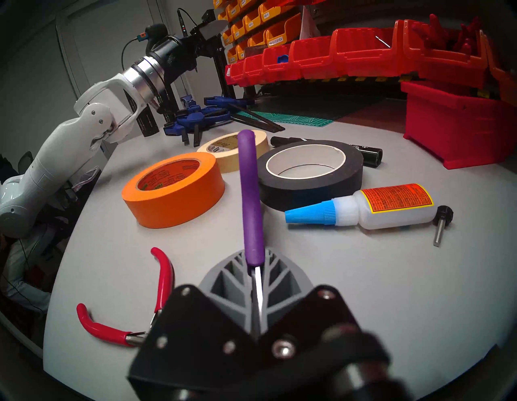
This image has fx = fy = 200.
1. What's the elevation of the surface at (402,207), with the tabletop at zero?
22 millimetres
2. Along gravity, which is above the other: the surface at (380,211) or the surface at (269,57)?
the surface at (269,57)
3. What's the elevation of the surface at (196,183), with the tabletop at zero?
34 millimetres
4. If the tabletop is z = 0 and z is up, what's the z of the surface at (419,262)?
0 millimetres
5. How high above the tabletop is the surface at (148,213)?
20 millimetres
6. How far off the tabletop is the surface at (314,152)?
16 millimetres
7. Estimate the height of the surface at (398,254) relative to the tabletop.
0 millimetres
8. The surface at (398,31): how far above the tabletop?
138 millimetres
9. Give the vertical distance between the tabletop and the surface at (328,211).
17 millimetres
